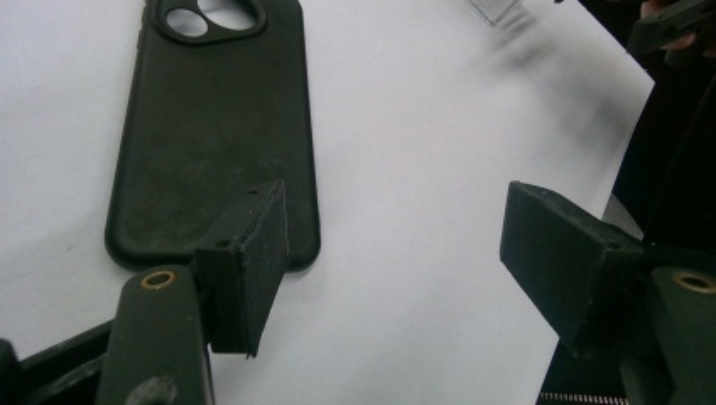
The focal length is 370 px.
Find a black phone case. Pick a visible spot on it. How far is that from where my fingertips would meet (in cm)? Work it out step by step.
Where the fingertips would meet: pixel (390, 209), depth ~ 11.2 cm
Black phone case: pixel (216, 134), depth ~ 15.4 cm
Forward = object depth - fingertip depth = 15.4 - 11.2 = 4.2 cm
Right of the fingertips ~ -6.9 cm
Down from the fingertips ~ -3.1 cm
Total distance = sqrt(forward**2 + right**2 + down**2) = sqrt(4.2**2 + (-6.9)**2 + (-3.1)**2) = 8.7 cm
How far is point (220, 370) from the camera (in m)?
0.13
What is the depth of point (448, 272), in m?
0.19
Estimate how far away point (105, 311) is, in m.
0.12
